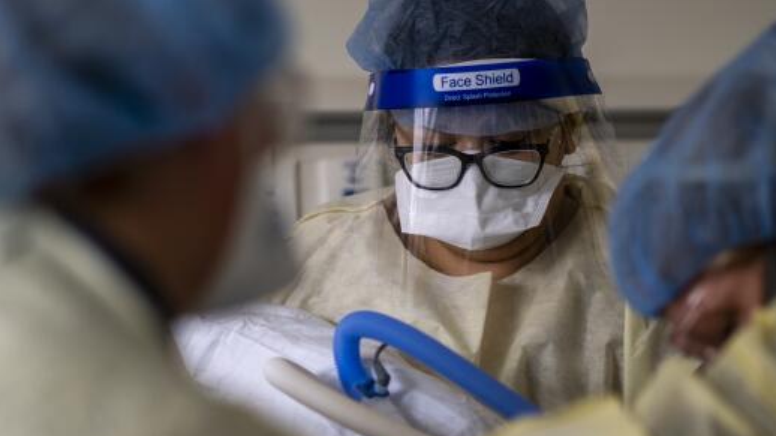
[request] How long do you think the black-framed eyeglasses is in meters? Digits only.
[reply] 0.14
